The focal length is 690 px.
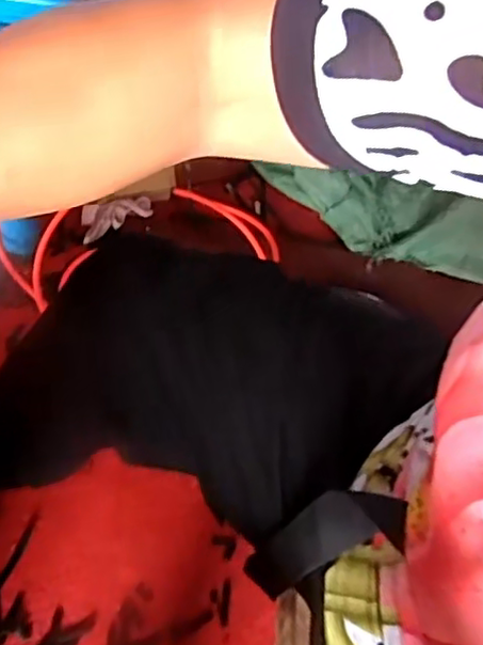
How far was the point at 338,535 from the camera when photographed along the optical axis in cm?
40.6

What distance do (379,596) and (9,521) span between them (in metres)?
0.569

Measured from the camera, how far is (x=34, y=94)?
0.756 feet

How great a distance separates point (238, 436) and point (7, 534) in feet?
1.462

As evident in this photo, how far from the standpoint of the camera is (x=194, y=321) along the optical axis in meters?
0.508

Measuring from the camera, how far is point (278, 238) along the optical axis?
534 mm

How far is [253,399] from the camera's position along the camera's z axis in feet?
1.646

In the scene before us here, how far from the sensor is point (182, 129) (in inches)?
10.67

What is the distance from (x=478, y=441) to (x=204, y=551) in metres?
0.632

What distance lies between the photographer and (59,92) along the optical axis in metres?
0.234

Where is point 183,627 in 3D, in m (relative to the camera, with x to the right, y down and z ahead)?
(-0.068, 0.329, 0.792)

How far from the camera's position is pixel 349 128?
250mm

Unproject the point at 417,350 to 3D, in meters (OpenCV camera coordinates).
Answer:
(0.121, 0.017, 0.509)

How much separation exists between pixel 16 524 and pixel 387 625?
1.861 feet

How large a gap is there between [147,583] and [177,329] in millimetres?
451

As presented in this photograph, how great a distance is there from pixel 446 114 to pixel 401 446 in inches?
9.83

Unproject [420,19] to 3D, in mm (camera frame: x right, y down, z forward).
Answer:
(58, -99, 224)

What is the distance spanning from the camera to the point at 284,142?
27.9 cm
